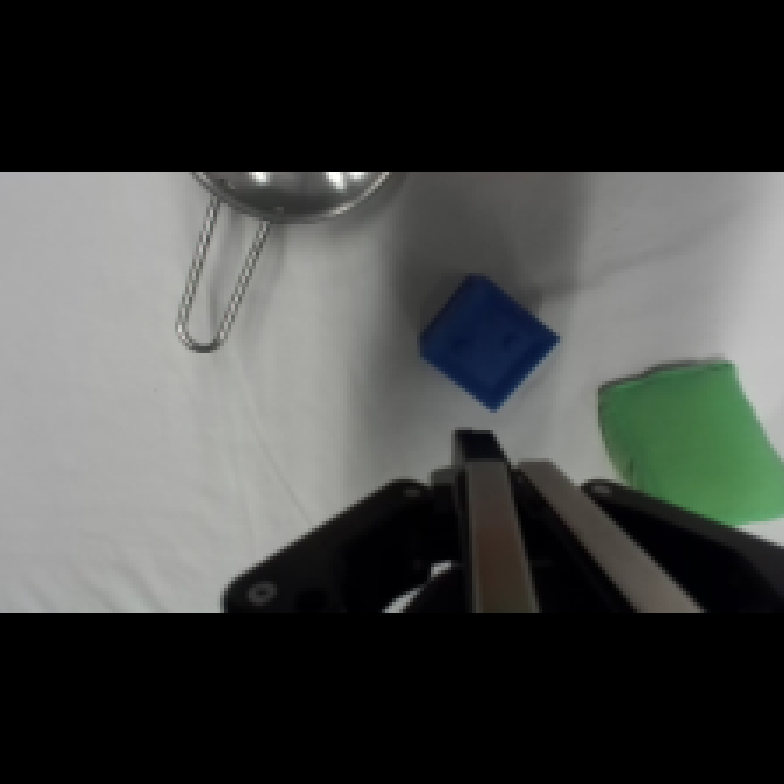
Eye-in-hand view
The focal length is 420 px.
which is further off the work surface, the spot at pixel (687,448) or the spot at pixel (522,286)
The spot at pixel (687,448).
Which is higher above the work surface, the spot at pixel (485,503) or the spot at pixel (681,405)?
The spot at pixel (485,503).
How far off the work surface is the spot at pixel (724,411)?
0.024 metres.
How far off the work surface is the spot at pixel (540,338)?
0.050 metres.
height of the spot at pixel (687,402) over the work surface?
0.018 metres.
